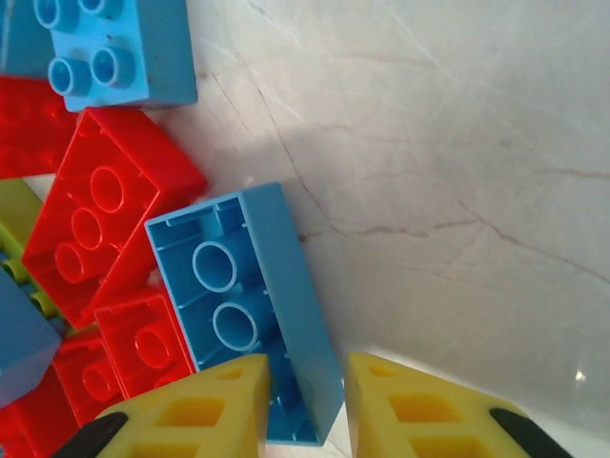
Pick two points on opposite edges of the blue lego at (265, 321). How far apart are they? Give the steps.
Physical size: about 3.5 cm
Endpoints: (189, 347), (318, 304)
Apparent size = sqrt((318 - 189)^2 + (347 - 304)^2) = 136 px
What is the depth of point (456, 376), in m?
0.096
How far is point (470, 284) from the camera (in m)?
0.089
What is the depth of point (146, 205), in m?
0.107
